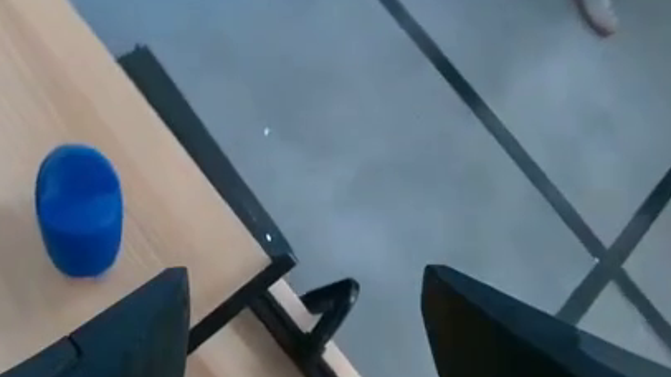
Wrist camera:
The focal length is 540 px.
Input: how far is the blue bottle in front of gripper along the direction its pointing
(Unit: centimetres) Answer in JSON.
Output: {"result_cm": 14.6}
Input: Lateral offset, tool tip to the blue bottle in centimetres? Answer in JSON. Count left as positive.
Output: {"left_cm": 10.0}
